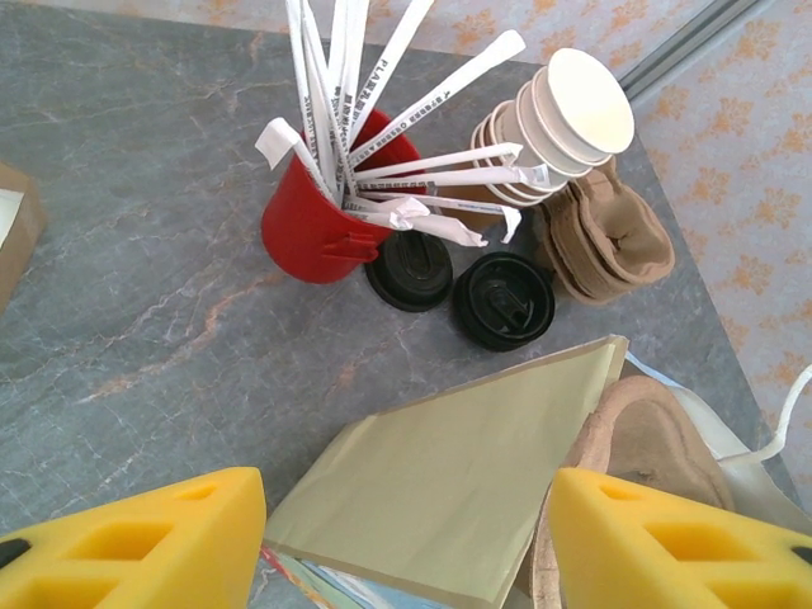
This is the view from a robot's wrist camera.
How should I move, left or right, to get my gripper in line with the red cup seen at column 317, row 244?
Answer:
Left
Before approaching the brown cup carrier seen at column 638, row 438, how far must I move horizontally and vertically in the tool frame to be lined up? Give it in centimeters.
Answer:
8.7 cm right, then 5.3 cm down
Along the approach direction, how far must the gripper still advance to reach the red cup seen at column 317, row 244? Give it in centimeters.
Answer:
27.0 cm
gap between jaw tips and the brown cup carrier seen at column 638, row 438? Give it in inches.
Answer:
5.0 in
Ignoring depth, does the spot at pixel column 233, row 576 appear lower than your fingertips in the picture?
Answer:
Yes
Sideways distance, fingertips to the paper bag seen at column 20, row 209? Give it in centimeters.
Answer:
22.9 cm left
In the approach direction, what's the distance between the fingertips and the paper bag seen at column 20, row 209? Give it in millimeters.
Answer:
216 mm
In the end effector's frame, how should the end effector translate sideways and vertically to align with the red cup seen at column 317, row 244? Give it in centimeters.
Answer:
6.4 cm left, then 4.4 cm down
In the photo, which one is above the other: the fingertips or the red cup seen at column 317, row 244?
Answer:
The red cup seen at column 317, row 244
